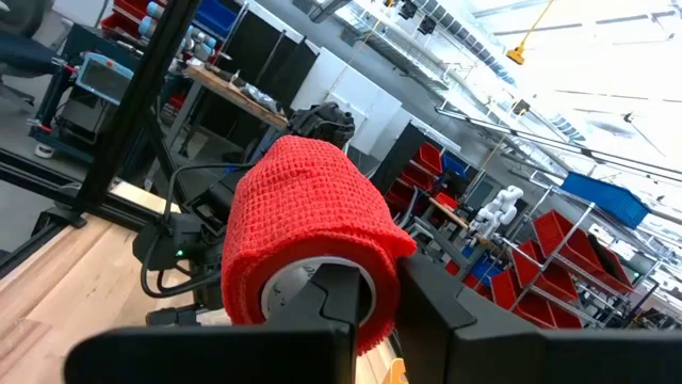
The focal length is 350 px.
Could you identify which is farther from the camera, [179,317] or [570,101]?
[570,101]

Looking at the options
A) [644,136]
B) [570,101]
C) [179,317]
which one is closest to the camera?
[179,317]

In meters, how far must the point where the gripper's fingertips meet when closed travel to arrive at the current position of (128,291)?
0.57

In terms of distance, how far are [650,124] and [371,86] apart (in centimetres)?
326.0

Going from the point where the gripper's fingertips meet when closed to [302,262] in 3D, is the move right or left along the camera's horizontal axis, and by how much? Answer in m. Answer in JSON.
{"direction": "left", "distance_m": 0.021}

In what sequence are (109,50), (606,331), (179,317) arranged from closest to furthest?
1. (606,331)
2. (179,317)
3. (109,50)

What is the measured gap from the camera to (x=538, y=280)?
2783 mm

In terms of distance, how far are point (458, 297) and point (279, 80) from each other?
4.50 m

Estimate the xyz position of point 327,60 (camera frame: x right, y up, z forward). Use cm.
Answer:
(-20.8, 180.9, 465.6)

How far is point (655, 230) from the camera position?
3.57 meters

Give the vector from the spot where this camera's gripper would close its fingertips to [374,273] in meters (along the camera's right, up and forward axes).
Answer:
(-0.003, -0.001, -0.024)

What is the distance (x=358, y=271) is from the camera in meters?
0.08

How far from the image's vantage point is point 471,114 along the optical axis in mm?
5128

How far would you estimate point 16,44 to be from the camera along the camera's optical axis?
222.6 cm

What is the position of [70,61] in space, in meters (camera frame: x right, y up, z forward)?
(-1.608, 0.783, 2.014)

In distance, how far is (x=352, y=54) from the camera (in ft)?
15.98

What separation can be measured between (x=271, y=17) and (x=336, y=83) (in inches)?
46.31

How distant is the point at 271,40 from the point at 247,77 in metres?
0.52

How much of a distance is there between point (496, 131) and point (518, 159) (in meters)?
0.53

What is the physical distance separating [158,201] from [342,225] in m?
0.86

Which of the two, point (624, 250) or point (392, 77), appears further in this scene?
point (392, 77)

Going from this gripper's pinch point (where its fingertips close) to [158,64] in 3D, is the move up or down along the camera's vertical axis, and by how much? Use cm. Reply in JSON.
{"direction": "up", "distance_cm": 23.9}

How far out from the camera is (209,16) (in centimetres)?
354.3

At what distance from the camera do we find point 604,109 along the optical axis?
4017 mm

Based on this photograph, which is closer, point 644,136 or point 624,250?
point 624,250

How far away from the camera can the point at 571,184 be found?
296.2 cm

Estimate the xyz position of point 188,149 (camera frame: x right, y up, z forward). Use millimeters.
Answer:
(-1451, 413, 3216)
